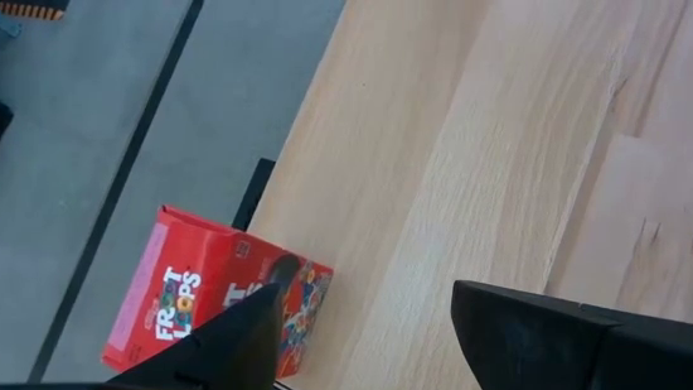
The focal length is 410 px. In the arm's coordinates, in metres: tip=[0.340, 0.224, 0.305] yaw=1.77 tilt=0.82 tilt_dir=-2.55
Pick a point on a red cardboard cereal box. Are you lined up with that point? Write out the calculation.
Red cardboard cereal box: pixel (217, 297)
Going straight down, the gripper lands at: (445, 356)
Error right in the image ≈ -0.071 m
Error up in the image ≈ 0.014 m
Image right, in the arm's axes = (cos(yaw), sin(yaw)) = (cos(1.77), sin(1.77)) = (-0.198, 0.980)
Image up, in the arm's axes = (-sin(yaw), cos(yaw)) = (-0.980, -0.198)
Move = error right × image right + error up × image up = -0.071 × (-0.198, 0.980) + 0.014 × (-0.980, -0.198) = (0.000, -0.072) m
New position = tip + move = (0.340, 0.224) + (0.000, -0.072) = (0.340, 0.152) m
Length of the move = √(0.000² + (-0.072)²) = 0.072 m
Lined up (within 0.02 m)? 0.072 ≥ 0.02, so no
